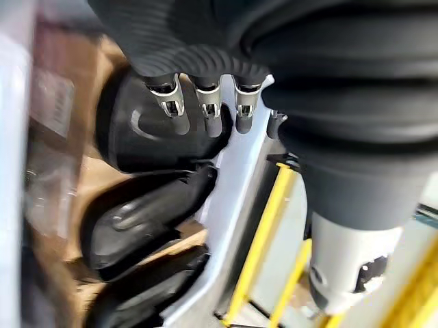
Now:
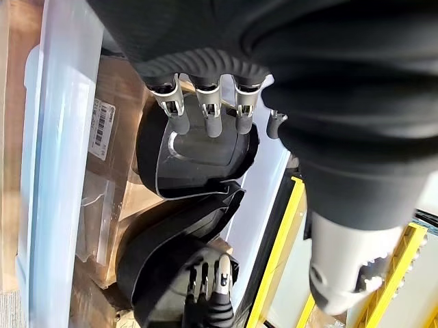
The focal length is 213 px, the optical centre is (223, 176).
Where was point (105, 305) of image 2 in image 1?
[68, 280]
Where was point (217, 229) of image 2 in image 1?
[190, 210]
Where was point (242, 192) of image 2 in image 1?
[215, 170]
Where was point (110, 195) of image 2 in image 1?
[69, 169]
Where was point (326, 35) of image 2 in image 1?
on the gripper
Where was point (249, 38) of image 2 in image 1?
on the gripper
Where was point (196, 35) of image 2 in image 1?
on the gripper
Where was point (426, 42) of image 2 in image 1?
on the gripper
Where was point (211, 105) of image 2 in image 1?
on the gripper
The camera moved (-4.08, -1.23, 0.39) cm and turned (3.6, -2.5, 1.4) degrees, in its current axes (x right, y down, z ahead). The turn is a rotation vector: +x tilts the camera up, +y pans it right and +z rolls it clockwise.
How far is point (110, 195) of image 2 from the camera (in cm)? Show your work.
Same point in image 1: (69, 169)
Lens distortion: small
With the camera's turn undone = (69, 169) rotated by (-3.6, 2.5, -1.4) degrees = (83, 186)
Parallax in x = 83 - 110 = -27 px
Pixels from centre = 83 - 223 = -140 px
Depth = (focal length * move right - pixels from centre * move ahead) / parallax = (213 * (-4.08) - (-140) * 0.39) / (-27) = (-869.04 - (-54.6)) / (-27) = -814.44 / (-27) = 30.2 cm
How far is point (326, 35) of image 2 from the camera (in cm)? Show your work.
Same point in image 1: it moves with the camera, so can't triangulate
Depth by eye ~ 4.6 cm
